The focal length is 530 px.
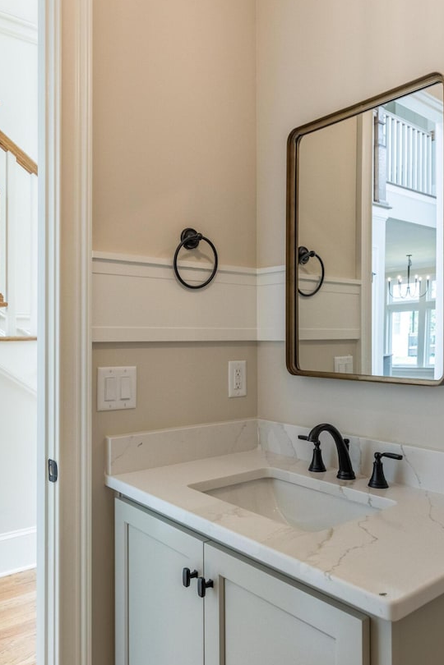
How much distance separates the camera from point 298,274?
1.62 metres

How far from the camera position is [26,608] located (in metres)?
2.40

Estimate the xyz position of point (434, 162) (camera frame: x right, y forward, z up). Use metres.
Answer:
(0.51, 1.27, 0.41)

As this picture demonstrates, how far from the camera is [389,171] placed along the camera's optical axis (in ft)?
4.55

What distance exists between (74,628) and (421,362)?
3.68 ft

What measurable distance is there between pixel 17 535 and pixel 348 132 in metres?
2.53

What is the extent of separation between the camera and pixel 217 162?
170 cm

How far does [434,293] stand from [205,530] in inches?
30.2

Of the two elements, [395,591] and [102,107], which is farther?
[102,107]

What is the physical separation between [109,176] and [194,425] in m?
0.76

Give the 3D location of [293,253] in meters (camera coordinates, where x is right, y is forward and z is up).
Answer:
(0.22, 1.63, 0.24)

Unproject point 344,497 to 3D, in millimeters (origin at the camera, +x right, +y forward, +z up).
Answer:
(304, 1295, -410)

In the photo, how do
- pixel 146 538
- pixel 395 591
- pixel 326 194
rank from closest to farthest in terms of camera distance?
pixel 395 591 < pixel 146 538 < pixel 326 194

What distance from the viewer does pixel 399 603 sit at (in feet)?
2.46

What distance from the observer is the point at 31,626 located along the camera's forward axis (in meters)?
2.25

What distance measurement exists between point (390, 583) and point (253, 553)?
0.85ft

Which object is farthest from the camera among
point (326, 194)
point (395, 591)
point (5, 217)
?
point (5, 217)

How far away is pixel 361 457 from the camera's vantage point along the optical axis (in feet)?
4.68

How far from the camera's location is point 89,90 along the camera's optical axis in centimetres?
140

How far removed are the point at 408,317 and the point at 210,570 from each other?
30.1 inches

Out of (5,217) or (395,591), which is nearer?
(395,591)

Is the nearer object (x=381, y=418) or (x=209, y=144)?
(x=381, y=418)

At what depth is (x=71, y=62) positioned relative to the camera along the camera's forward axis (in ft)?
4.52
